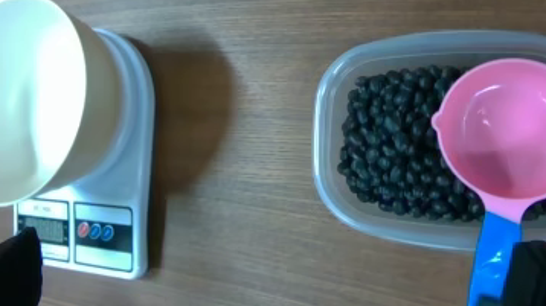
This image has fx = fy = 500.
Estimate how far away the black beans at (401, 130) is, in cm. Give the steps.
True span ≈ 9.1 cm
Endpoints: (393, 70), (414, 216)
Apparent span = √((414 - 393)² + (216 - 70)²) = 148 px
Distance from the camera = focal length × true span / apparent span = 500 × 9.1 / 148 = 30.7 cm
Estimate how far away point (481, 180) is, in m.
0.26
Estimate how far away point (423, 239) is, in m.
0.28
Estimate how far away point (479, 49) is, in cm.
28.0
